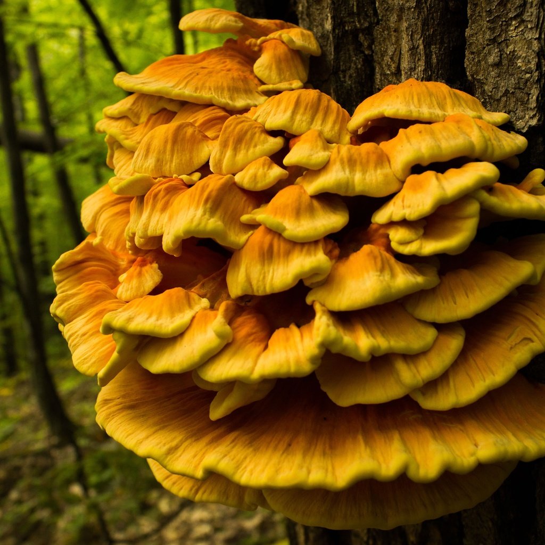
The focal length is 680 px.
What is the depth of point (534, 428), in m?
0.54
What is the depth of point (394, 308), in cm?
53.1
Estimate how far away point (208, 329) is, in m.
0.53
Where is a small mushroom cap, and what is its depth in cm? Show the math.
Pixel: (421, 104)
Edge pixels: (356, 108), (506, 114)
Span in the image = √((506 − 356)² + (114 − 108)²) = 150 px
Physical span ≈ 12.0 cm
Depth = focal length × physical span ÷ span in the image = 680 × 12.0 ÷ 150 = 54.4 cm
